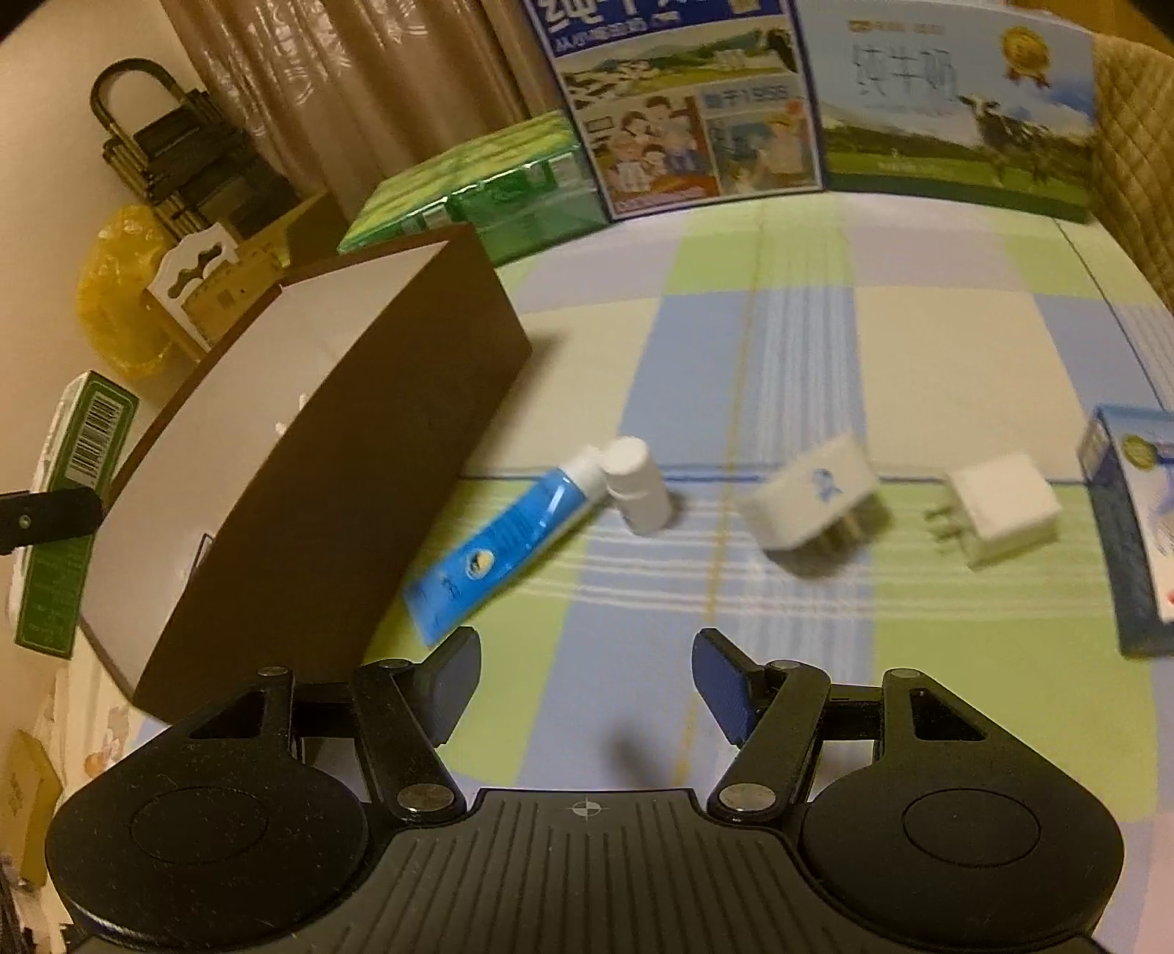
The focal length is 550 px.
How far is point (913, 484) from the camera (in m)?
0.24
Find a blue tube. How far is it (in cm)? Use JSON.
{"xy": [491, 558], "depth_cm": 29.4}
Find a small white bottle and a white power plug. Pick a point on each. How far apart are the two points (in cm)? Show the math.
Small white bottle: pixel (637, 488), depth ≈ 25.9 cm
White power plug: pixel (1000, 511), depth ≈ 19.3 cm
Gap in the image plane ≈ 16.0 cm
Depth gap = 25.9 − 19.3 = 6.6 cm
Total distance = √(gap in the image plane² + depth gap²) = √(16.0² + 6.6²) = 17.3 cm
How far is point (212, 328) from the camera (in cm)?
106.7
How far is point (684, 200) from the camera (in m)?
0.47
